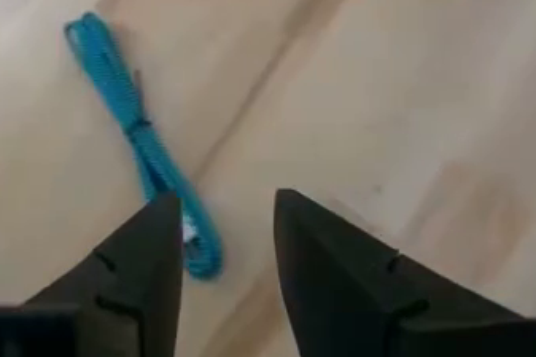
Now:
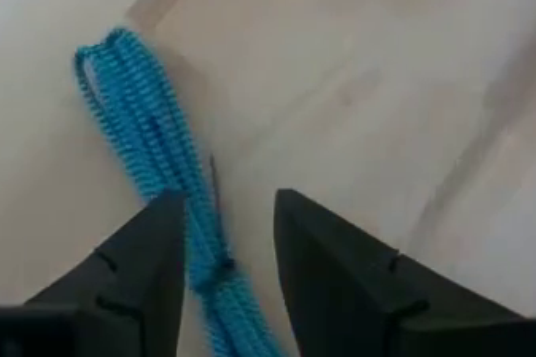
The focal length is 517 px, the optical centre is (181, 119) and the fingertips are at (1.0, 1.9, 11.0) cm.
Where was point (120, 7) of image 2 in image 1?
[90, 1]
